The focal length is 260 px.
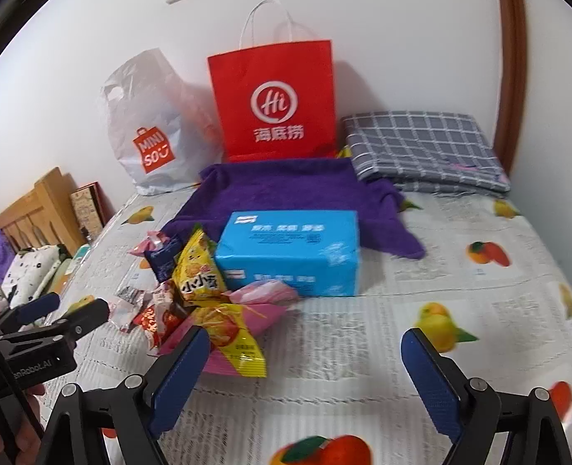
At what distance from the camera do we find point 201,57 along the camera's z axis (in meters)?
0.488

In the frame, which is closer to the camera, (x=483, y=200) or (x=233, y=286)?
(x=233, y=286)

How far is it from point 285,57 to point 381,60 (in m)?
0.246

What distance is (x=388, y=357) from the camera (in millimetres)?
204

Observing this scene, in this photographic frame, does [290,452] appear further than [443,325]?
No

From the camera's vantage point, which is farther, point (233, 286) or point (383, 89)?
point (383, 89)

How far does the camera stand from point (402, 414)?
0.521 feet

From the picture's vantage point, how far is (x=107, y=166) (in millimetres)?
685

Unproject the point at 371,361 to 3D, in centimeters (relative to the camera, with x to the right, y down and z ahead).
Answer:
(7.9, 11.8, 20.5)

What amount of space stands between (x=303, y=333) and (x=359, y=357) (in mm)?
62

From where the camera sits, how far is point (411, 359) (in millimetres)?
94

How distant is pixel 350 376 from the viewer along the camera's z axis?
19.6 cm

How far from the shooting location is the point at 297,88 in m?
0.414

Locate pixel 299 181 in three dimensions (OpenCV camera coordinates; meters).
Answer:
(0.025, -0.099, 0.486)

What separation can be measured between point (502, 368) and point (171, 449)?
335 millimetres

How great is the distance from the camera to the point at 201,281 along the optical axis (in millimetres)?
237

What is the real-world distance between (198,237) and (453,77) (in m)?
0.657
